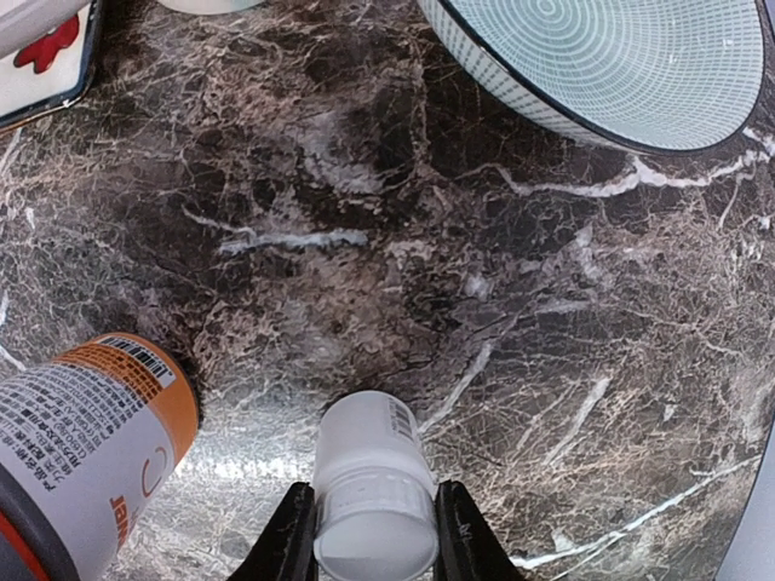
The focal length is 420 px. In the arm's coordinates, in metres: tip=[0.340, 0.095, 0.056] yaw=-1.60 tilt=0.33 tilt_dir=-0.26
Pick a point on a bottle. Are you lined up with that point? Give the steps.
Bottle: pixel (372, 481)
Spot straight below the gripper: (377, 502)
Error right in the image ≈ -0.001 m
Error up in the image ≈ 0.011 m
Image right, in the arm's axes = (cos(yaw), sin(yaw)) = (cos(-1.60), sin(-1.60)) = (-0.029, -1.000)
Image up, in the arm's axes = (-sin(yaw), cos(yaw)) = (1.000, -0.029)
Move = error right × image right + error up × image up = -0.001 × (-0.029, -1.000) + 0.011 × (1.000, -0.029) = (0.011, 0.001) m
Goal = tip + move = (0.340, 0.095) + (0.011, 0.001) = (0.351, 0.096) m
Length of the move = √(0.011² + 0.001²) = 0.011 m
Lined up (within 0.02 m)? 0.011 < 0.02, so yes
